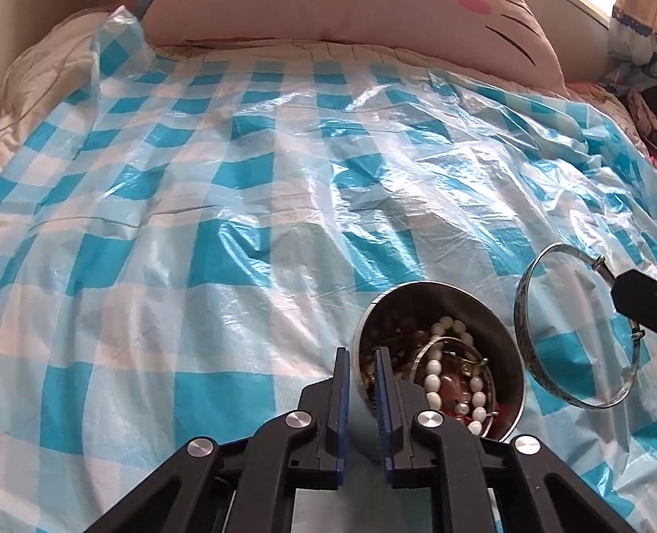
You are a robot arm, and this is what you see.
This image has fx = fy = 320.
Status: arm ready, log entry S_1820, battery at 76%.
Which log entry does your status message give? S_1820
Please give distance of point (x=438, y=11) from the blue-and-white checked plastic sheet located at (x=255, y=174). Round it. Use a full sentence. The direct distance between point (x=438, y=11) and the blue-and-white checked plastic sheet located at (x=255, y=174) works out to 63 cm.
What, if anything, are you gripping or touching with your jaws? Apparently the rim of the metal container
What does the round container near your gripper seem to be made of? Shiny metal
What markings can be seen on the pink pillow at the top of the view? It has thin dark curved lines and a darker pink spot near its right end.
